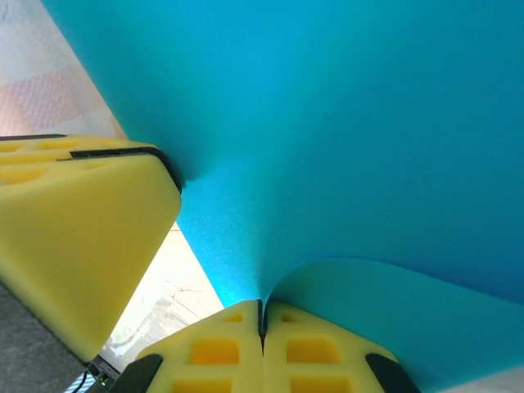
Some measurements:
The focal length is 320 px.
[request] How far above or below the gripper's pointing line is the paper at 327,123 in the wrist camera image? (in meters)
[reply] Up 0.060 metres.
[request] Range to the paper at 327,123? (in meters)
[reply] About 0.051 metres.
